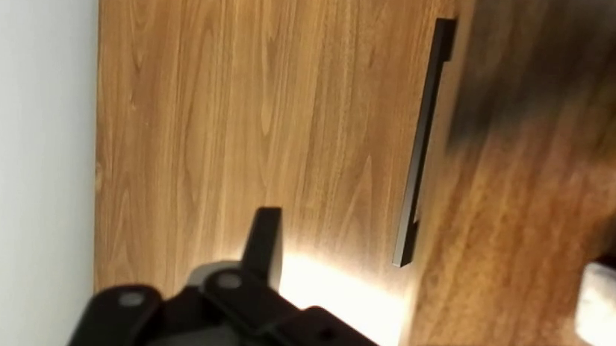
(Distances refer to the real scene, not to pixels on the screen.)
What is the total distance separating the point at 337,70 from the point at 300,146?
9.3 centimetres

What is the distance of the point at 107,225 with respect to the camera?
0.840 meters

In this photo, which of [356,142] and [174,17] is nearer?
[356,142]

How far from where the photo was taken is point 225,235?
67.7 cm

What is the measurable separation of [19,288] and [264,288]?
0.779 m

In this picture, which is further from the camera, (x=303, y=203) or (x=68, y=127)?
(x=68, y=127)

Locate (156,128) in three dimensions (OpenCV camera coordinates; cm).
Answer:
(-20.0, -5.9, 73.1)

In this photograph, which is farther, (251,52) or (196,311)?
(251,52)

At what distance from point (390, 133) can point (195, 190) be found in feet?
0.969

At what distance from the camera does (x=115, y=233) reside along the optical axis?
828 millimetres

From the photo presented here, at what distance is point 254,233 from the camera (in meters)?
0.137

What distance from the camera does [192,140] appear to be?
2.262 feet

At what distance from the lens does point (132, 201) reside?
2.586ft

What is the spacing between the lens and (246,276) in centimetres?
11.5

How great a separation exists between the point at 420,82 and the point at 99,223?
582 mm

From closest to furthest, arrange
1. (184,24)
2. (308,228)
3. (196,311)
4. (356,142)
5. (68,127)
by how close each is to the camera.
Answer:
(196,311), (356,142), (308,228), (184,24), (68,127)

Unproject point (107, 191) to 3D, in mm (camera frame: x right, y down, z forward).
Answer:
(-298, 27, 825)

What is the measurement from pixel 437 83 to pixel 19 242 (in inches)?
23.94

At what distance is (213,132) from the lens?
66.2cm

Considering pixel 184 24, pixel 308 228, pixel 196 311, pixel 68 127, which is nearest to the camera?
pixel 196 311

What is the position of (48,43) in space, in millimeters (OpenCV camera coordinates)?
(-336, -168, 718)

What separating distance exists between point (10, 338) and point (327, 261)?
49.8 centimetres

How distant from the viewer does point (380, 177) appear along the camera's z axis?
1.726 feet
